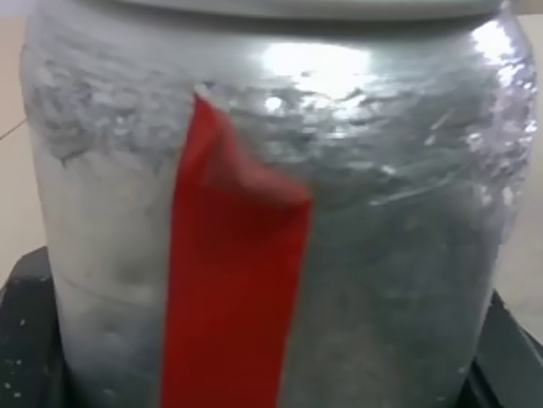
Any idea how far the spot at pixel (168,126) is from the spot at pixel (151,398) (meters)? approx. 0.024 m
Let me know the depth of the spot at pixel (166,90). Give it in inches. approx. 2.2 in
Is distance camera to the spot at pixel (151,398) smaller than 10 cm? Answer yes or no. yes
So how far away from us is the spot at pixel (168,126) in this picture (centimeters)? approx. 5.6 cm
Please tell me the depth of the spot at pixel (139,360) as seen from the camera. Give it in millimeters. approx. 60 mm
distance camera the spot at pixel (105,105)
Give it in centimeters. approx. 5.6 cm
